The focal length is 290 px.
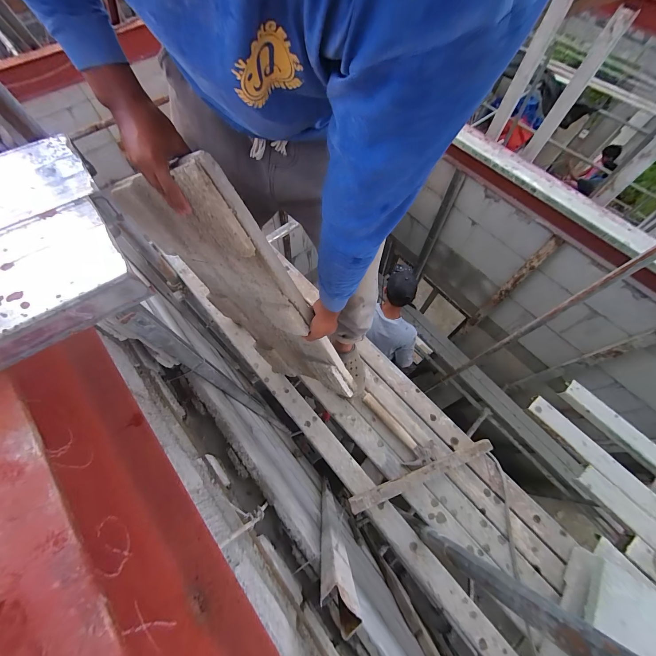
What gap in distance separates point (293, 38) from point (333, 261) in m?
0.300

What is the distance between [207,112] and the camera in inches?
20.07

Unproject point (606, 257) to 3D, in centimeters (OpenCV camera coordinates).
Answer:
(147.1, -37.2, 152.5)

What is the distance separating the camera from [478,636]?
82.2cm

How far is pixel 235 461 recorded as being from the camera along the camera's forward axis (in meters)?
0.858

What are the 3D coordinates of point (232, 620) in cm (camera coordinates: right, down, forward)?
(-10.7, 32.6, 32.1)

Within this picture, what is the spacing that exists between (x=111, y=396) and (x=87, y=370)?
53 mm

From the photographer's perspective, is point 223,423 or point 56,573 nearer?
point 56,573

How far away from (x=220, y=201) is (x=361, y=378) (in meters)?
0.793

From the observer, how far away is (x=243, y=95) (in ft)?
0.857

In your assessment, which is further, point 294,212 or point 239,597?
point 294,212

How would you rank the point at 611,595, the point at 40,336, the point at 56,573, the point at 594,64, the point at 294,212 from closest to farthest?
the point at 56,573
the point at 40,336
the point at 294,212
the point at 611,595
the point at 594,64

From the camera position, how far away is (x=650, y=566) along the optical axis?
92.1 centimetres

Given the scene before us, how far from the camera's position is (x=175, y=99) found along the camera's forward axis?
0.525 meters

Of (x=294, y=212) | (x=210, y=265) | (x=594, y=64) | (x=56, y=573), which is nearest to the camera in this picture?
(x=56, y=573)

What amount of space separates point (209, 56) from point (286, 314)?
470 mm

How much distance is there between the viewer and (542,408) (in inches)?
42.64

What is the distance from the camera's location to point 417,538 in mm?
923

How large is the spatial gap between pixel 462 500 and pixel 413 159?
1.082 m

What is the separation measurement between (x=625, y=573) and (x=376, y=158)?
131.1 centimetres

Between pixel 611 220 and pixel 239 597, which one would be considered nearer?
pixel 239 597

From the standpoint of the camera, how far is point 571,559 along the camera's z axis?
893 millimetres

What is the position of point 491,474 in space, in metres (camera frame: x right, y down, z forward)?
(0.557, 0.498, 0.980)
